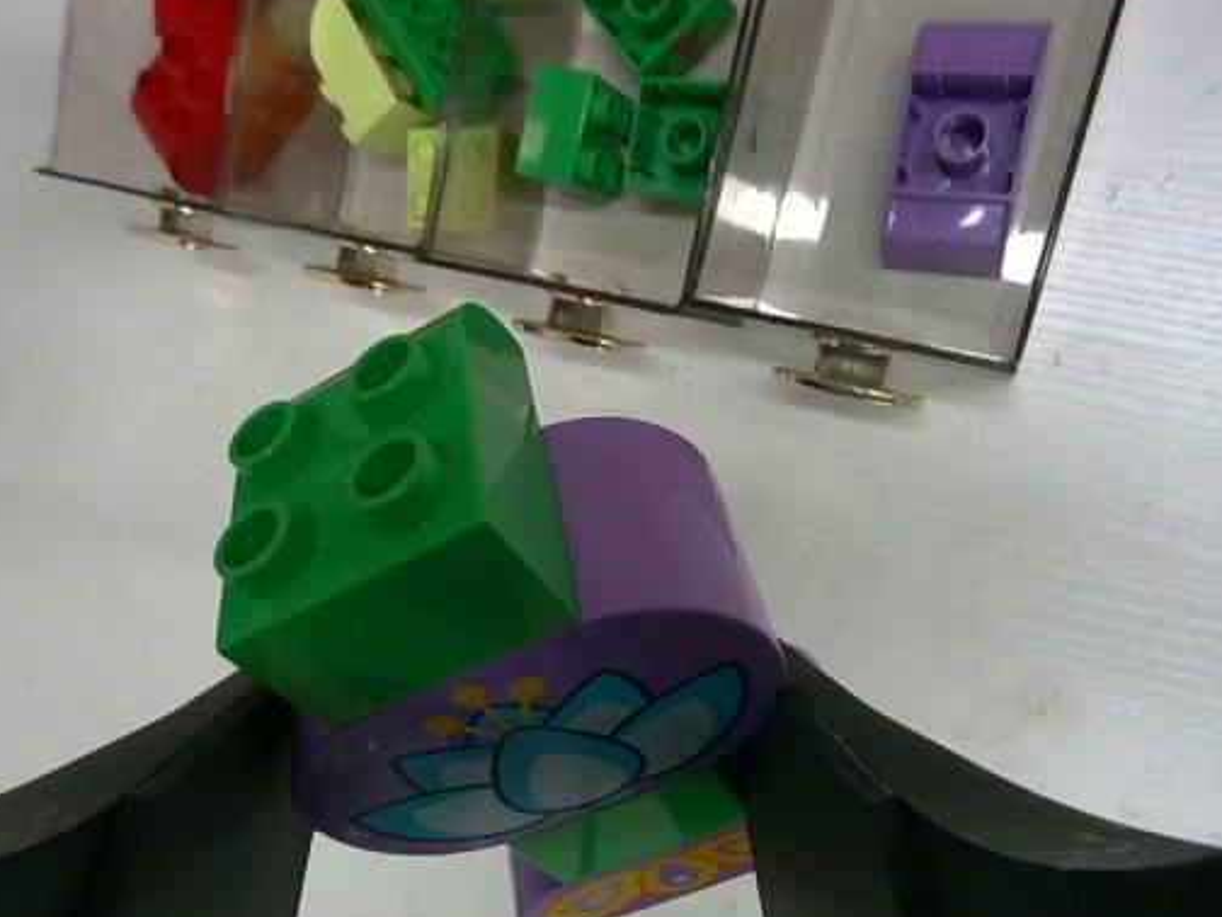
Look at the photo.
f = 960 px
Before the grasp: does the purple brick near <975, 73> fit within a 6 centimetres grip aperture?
Yes.

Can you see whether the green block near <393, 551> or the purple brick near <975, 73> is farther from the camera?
Looks like the purple brick.

